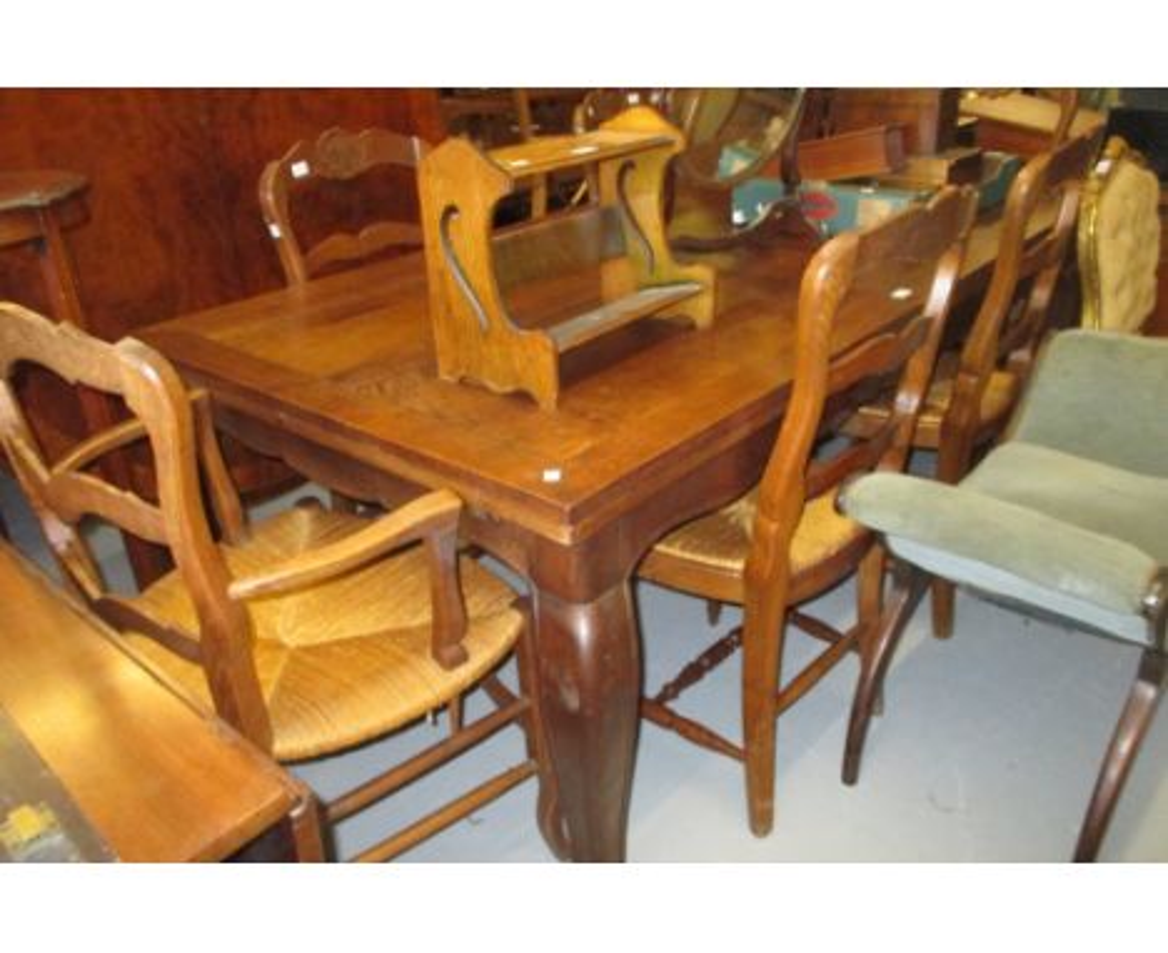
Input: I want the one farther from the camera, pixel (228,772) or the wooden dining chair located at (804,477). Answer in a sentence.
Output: As for pixel (228,772) and the wooden dining chair located at (804,477), the farther away is the wooden dining chair located at (804,477).
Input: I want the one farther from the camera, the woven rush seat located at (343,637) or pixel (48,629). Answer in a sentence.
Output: As for the woven rush seat located at (343,637) and pixel (48,629), the farther away is the woven rush seat located at (343,637).
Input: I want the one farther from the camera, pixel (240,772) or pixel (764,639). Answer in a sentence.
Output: As for pixel (240,772) and pixel (764,639), the farther away is pixel (764,639).
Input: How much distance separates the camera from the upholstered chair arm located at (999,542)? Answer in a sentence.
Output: The upholstered chair arm located at (999,542) has a depth from the camera of 188 cm.
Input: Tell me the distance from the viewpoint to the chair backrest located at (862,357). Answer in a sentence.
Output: The chair backrest located at (862,357) lies at roughly 195 cm from the camera.
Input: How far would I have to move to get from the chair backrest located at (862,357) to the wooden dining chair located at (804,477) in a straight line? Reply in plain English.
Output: Straight-line distance, the chair backrest located at (862,357) to the wooden dining chair located at (804,477): 18 cm.
